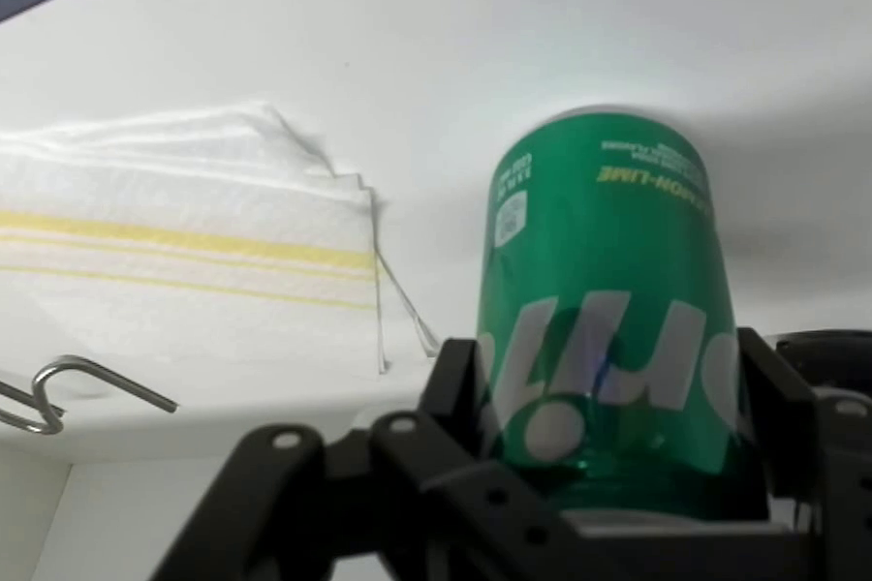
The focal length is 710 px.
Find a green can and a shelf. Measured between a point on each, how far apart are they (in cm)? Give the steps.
Green can: at (603, 232), depth ≈ 14.8 cm
Shelf: at (381, 40), depth ≈ 15.9 cm
Difference across the image ≈ 6.5 cm
Depth difference = 15.9 − 14.8 = 1.1 cm
Straight-line distance = √(difference across the image² + depth difference²) = √(6.5² + 1.1²) = 6.6 cm
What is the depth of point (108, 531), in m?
0.500
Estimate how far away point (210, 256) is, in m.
0.249
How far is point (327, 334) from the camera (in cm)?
29.8
